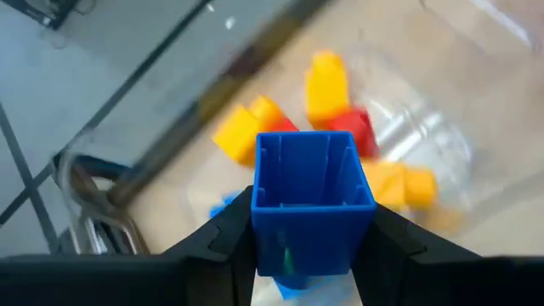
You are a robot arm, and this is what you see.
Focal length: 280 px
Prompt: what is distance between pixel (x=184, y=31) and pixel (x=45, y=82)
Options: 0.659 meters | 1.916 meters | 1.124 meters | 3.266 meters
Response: 1.124 meters

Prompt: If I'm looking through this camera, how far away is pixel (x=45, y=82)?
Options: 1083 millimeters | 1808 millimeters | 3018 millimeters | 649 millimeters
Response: 1808 millimeters

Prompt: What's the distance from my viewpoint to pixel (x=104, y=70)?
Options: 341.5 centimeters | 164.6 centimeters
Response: 164.6 centimeters

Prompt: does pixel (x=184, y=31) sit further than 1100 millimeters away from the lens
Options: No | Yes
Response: Yes

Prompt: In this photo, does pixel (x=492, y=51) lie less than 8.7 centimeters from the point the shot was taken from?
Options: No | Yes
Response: No

